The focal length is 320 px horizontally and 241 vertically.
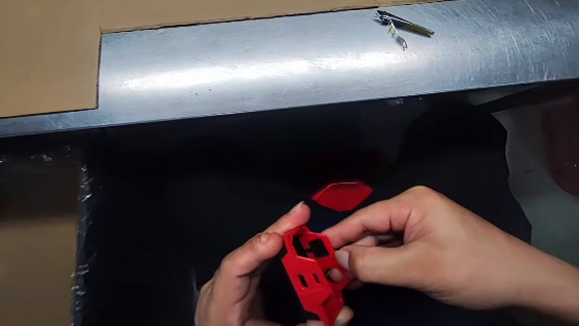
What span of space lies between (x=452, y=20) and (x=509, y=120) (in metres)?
0.956

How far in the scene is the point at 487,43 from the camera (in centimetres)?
27.1

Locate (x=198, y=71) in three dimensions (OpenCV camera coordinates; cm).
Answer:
(-8.8, -11.4, 29.5)

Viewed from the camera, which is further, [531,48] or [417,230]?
[531,48]

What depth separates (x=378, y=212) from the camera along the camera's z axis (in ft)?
0.739

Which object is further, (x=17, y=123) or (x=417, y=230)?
(x=17, y=123)

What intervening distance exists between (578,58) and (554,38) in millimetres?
34

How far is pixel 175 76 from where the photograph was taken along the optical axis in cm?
29.7

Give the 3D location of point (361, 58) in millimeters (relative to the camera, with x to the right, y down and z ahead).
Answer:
(68, -130, 282)

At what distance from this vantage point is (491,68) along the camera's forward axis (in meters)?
0.274

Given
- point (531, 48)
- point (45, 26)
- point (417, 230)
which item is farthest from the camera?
point (45, 26)

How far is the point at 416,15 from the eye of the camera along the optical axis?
10.64 inches

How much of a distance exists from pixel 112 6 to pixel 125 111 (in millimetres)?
148

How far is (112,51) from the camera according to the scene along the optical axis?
30.0cm

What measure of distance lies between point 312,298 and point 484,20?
0.330 metres

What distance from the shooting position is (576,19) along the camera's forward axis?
263 mm

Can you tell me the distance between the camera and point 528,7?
265 mm

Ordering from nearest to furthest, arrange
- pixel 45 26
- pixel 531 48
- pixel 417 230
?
1. pixel 417 230
2. pixel 531 48
3. pixel 45 26

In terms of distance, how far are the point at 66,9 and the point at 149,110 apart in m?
0.174

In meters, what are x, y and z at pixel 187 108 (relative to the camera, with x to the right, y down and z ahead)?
(-0.095, -0.067, 0.301)

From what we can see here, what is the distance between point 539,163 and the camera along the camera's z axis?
1066 millimetres

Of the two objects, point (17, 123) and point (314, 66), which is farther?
point (17, 123)

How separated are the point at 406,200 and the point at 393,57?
17.0cm
